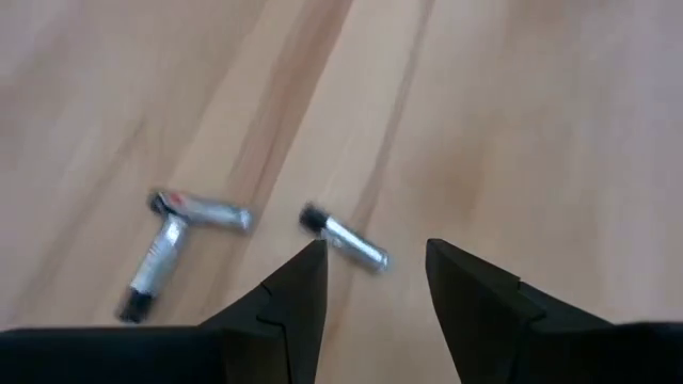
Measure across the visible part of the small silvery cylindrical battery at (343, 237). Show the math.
True span: about 4.5 cm
Edge pixels: (302, 211), (388, 266)
Span in the image = sqrt((388 - 302)^2 + (266 - 211)^2) = 102 px
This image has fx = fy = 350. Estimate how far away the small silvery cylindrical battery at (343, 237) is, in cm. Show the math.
Depth = focal length * true span / span in the image = 350 * 4.5 / 102 = 15.4 cm
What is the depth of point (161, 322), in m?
0.135
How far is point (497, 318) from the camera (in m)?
0.064
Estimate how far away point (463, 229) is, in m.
0.163
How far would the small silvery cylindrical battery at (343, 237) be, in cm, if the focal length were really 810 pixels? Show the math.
Depth = focal length * true span / span in the image = 810 * 4.5 / 102 = 35.7 cm
